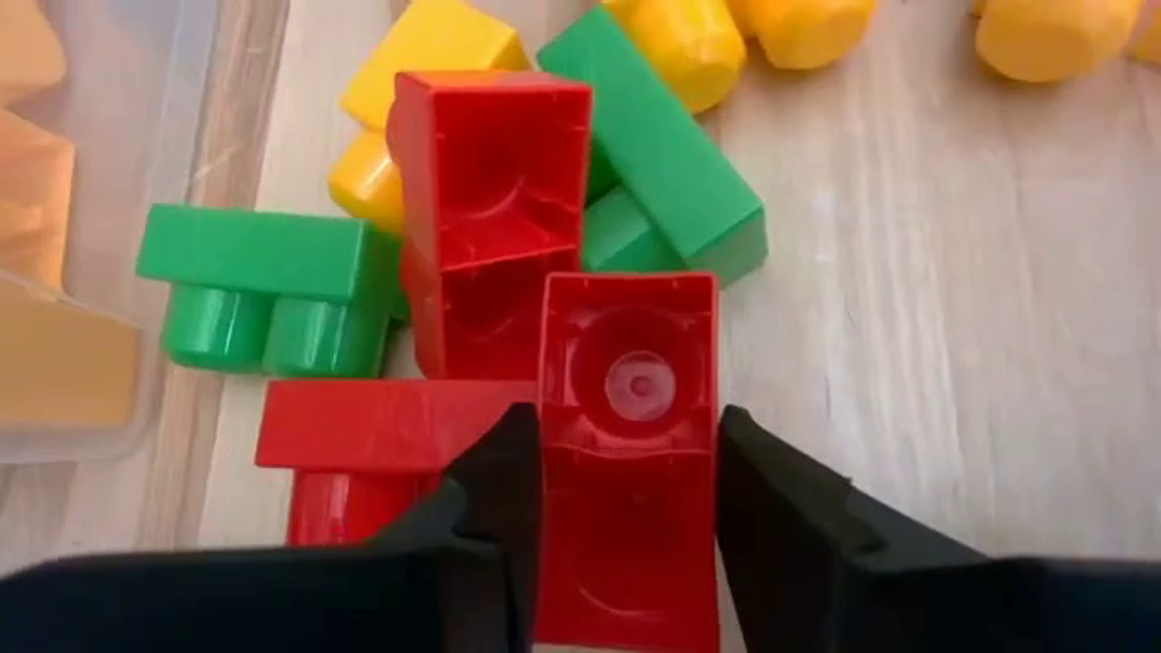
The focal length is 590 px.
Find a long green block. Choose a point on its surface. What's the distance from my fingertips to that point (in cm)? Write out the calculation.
Where the fingertips would meet: at (638, 430), depth ≈ 10.9 cm
Long green block: at (672, 165), depth ≈ 13.0 cm
Forward = object depth - fingertip depth = 13.0 - 10.9 = 2.1 cm
Right of the fingertips ≈ 0.9 cm
Down from the fingertips ≈ -5.5 cm
Distance = √(forward² + right² + down²) = √(2.1² + 0.9² + (-5.5)²) = 6.0 cm
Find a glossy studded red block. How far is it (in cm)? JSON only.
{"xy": [626, 398], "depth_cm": 10.1}
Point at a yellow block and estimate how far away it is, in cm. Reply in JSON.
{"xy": [445, 37], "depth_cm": 14.3}
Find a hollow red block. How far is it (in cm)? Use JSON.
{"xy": [485, 127], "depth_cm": 11.0}
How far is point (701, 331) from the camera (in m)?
0.099
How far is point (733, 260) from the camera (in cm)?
13.5
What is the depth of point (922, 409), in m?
0.128
